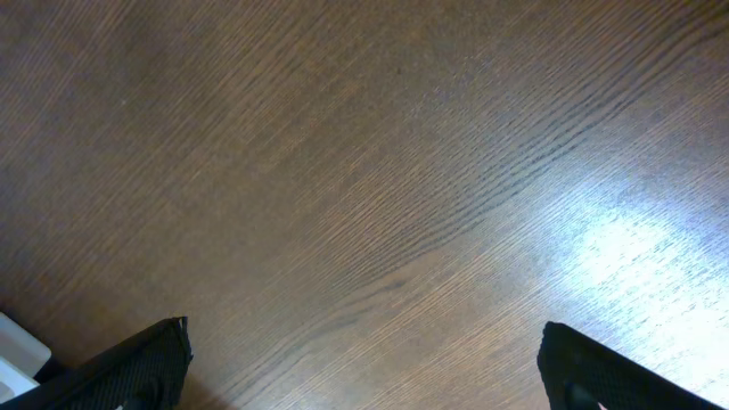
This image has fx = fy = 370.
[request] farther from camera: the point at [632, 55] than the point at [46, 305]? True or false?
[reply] false
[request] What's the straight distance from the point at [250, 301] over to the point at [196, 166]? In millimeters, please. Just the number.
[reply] 117
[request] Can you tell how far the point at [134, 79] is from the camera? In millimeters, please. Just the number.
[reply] 258
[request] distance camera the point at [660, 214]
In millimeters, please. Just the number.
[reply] 254
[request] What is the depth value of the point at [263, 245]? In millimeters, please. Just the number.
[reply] 289
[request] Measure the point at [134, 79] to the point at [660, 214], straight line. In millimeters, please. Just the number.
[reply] 379
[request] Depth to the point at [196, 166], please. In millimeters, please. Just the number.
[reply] 274
